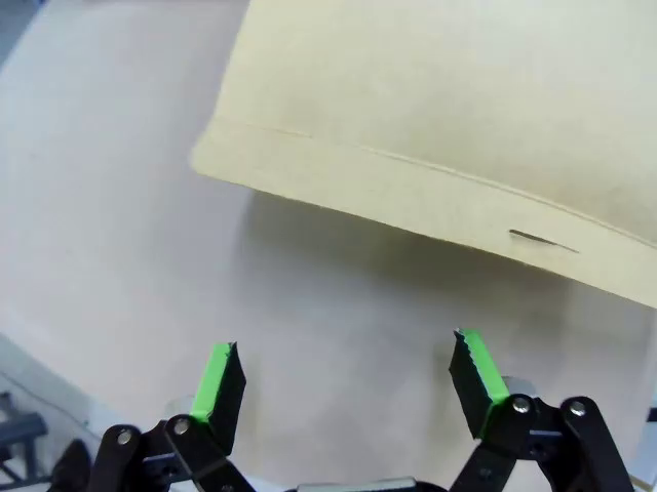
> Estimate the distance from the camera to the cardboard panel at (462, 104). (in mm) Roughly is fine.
113 mm
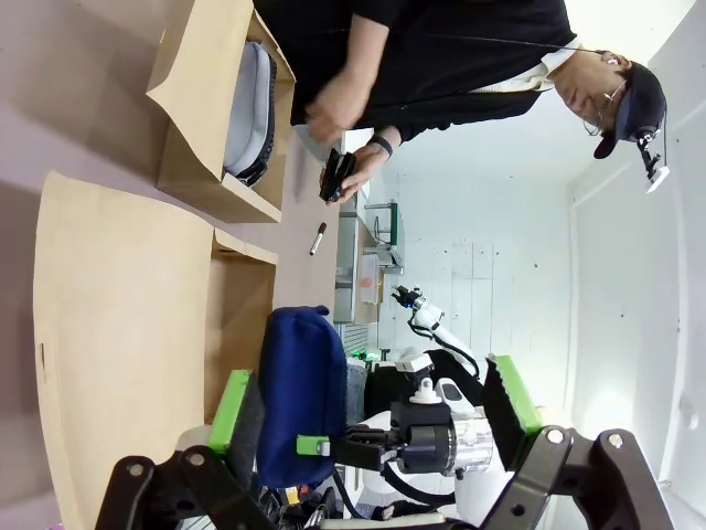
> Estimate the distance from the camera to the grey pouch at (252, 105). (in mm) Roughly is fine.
458 mm
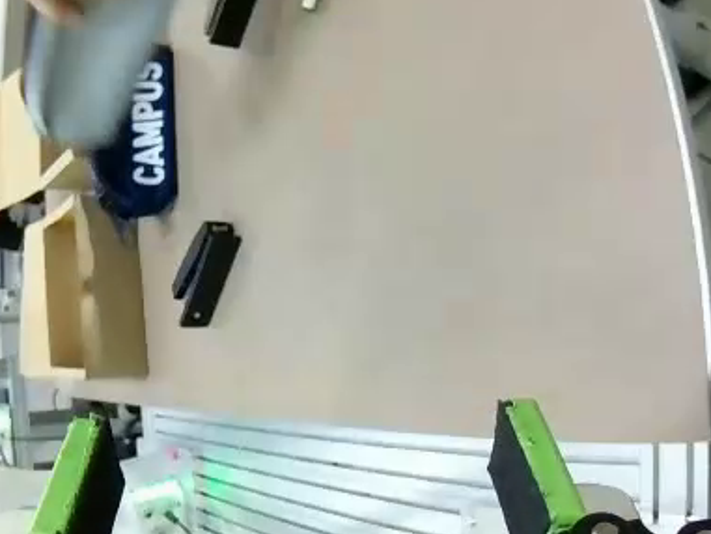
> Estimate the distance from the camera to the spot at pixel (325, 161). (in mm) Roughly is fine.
544 mm
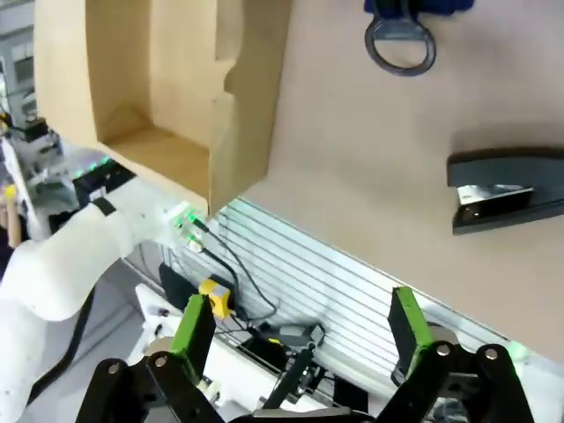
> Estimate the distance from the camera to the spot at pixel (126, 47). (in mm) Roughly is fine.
280 mm
